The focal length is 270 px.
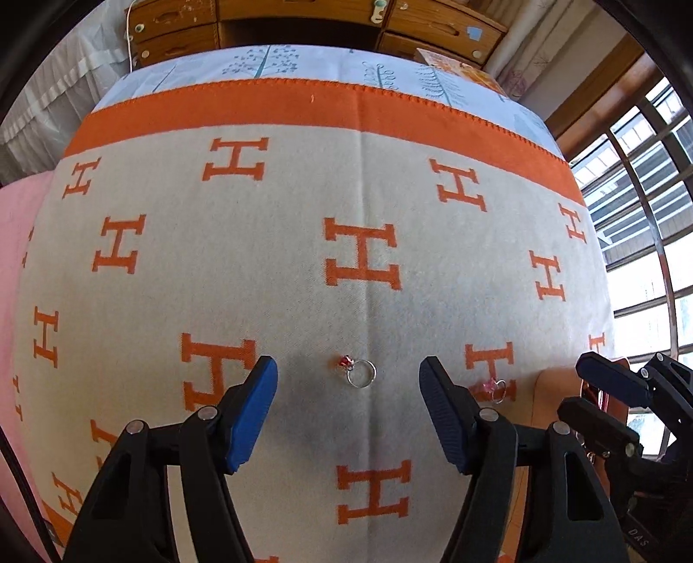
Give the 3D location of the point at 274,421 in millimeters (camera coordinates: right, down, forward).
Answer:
(-39, 69, 131)

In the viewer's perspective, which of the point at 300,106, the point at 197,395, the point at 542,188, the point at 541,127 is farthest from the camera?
the point at 541,127

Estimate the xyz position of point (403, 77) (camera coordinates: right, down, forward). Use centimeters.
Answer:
(6.7, -24.9, 22.6)

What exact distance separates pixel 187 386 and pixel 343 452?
0.317ft

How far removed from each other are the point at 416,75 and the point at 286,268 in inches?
11.45

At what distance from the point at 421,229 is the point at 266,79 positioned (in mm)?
211

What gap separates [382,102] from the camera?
0.663ft

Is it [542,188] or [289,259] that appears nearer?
[289,259]

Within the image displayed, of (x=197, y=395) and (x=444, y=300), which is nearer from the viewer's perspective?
(x=197, y=395)

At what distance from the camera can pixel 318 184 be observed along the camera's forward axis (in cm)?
16.8

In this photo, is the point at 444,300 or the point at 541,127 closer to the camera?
the point at 444,300

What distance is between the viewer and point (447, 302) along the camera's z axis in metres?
0.164

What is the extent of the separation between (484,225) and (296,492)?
0.746 ft

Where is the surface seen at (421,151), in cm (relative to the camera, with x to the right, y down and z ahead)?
(6.4, -11.9, 19.3)

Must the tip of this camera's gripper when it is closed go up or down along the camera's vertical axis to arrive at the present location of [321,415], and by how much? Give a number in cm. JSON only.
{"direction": "down", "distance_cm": 3.2}

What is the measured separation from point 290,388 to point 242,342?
0.036m

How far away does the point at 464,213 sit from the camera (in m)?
0.184

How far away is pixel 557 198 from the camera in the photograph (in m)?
0.221

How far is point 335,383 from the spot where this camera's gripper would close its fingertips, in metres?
0.018

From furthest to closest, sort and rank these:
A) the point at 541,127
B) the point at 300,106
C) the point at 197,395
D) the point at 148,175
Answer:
the point at 541,127, the point at 300,106, the point at 148,175, the point at 197,395

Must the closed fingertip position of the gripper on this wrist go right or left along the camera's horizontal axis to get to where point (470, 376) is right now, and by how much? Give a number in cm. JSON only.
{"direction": "right", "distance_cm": 8.2}

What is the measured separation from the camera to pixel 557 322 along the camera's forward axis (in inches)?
7.05

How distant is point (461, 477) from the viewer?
0.137m

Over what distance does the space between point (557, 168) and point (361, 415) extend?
376 millimetres

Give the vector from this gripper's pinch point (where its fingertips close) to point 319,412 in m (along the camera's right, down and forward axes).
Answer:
(-0.013, 0.030, 0.005)

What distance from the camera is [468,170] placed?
19.7 centimetres

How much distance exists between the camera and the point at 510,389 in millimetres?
157
